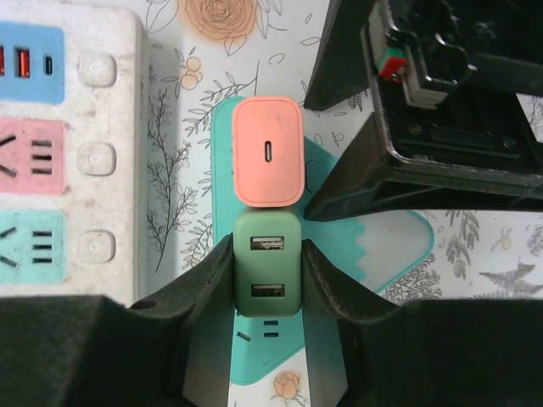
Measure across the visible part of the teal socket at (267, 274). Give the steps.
Physical size ≈ 4.0 cm
Opposite edges: (267, 209), (267, 316)
Size in the image = 316 − 209 = 107 px
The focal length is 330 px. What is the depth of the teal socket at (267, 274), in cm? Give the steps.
Distance = focal length × physical size ÷ size in the image = 330 × 4.0 ÷ 107 = 12.3 cm
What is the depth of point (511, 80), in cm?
9.4
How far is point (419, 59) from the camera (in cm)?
9.1
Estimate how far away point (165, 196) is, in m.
0.194
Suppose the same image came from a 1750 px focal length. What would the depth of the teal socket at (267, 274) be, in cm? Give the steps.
Distance = focal length × physical size ÷ size in the image = 1750 × 4.0 ÷ 107 = 65.4 cm
